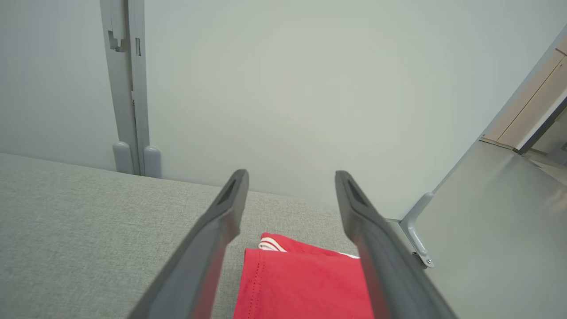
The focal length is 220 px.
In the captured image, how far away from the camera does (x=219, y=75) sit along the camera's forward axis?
505 millimetres

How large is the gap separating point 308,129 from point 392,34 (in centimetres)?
29.4

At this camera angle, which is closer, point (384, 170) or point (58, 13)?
point (58, 13)

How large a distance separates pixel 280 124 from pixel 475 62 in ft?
1.770

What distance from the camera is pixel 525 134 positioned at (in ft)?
9.098

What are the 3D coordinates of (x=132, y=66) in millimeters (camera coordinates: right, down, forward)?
(-329, -198, 474)

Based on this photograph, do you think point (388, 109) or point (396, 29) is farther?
point (388, 109)

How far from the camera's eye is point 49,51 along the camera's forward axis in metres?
0.435

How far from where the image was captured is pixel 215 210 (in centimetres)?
8.5

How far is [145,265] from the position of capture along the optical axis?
221 mm

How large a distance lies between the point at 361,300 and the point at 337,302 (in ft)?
0.086

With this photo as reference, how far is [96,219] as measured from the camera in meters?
0.246

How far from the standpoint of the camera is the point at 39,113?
0.497 meters

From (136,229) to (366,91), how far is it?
55.9cm

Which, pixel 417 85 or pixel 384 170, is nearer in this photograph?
pixel 417 85

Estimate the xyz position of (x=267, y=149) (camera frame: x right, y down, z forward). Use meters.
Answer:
(-0.042, -0.020, 0.625)

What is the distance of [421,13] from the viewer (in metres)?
0.482

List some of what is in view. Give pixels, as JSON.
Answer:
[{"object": "folded red garment", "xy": [300, 284]}]
